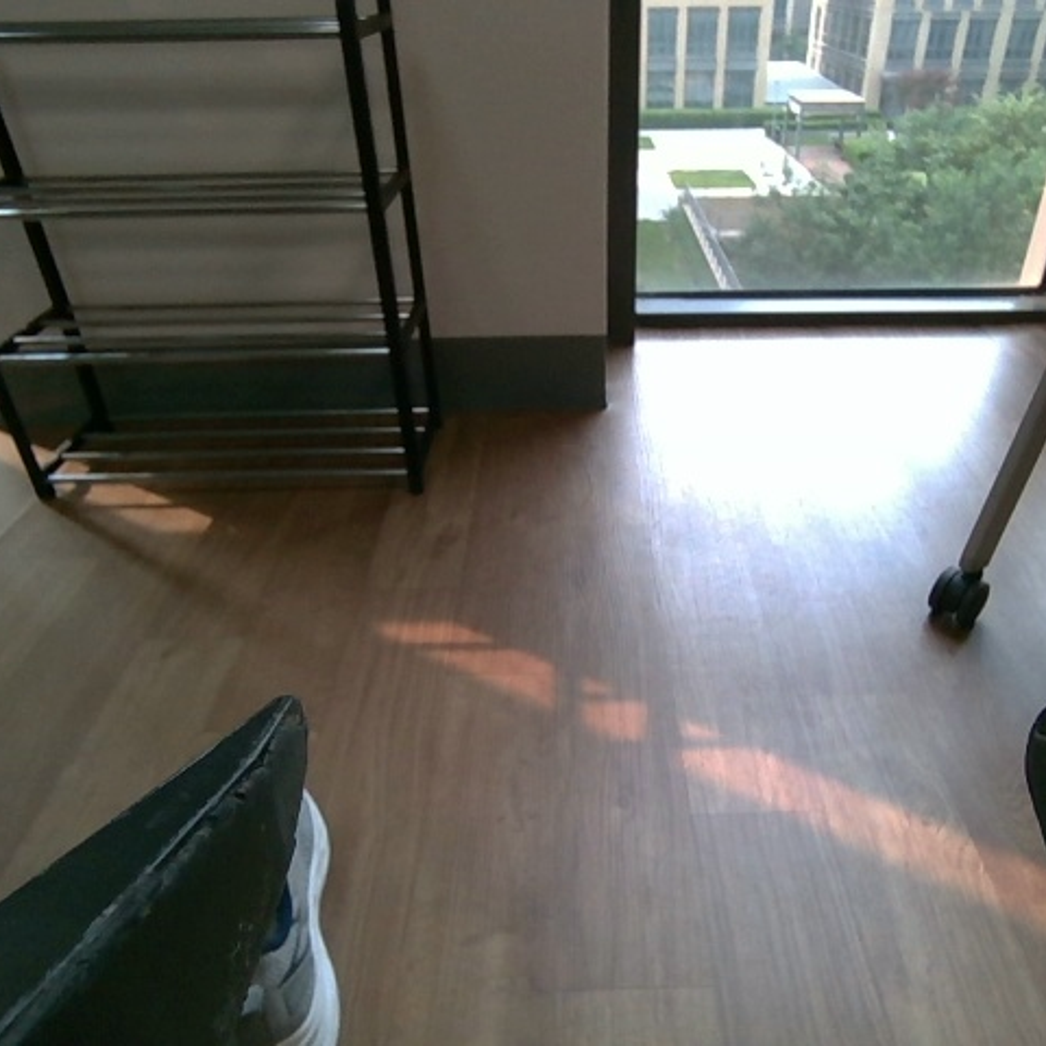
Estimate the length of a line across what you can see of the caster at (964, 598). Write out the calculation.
Real span ≈ 5.3 cm
Edge pixels: (933, 585), (983, 606)
Span in the image = √((983 - 933)² + (606 - 585)²) = 54 px
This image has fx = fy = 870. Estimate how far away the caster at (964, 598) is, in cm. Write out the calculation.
Depth = focal length · real span / span in the image = 870 · 5.3 / 54 = 85.4 cm
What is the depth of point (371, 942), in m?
0.608
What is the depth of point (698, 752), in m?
0.748
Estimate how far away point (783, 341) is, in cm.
159.2
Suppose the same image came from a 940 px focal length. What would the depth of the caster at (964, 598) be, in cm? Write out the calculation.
Depth = focal length · real span / span in the image = 940 · 5.3 / 54 = 92.3 cm
